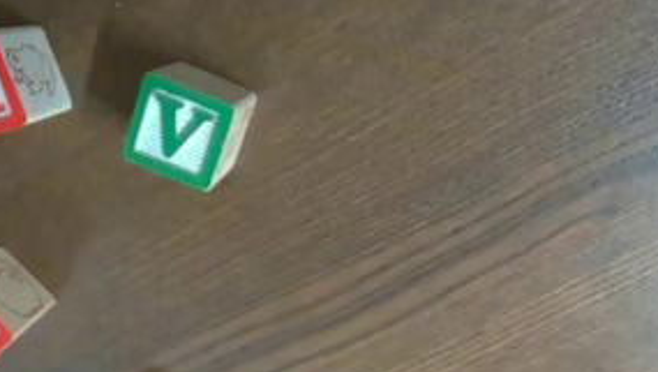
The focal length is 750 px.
(1) Who is nearer to the camera, the point at (377,19) or the point at (88,301)?
Solution: point at (377,19)
(2) Distance of the point at (576,88) from the lens, in cm? Leave out the unit.
Solution: 24.8
(3) Depth reading at the point at (474,331), in cm? Leave out the unit.
Solution: 27.7
(4) How far does the camera sit from the point at (573,329), in cm? Leave out the unit.
Solution: 27.2
(5) Checking: how far is the point at (647,264) from my camera right now, in cm? Leave out the unit.
Solution: 26.1
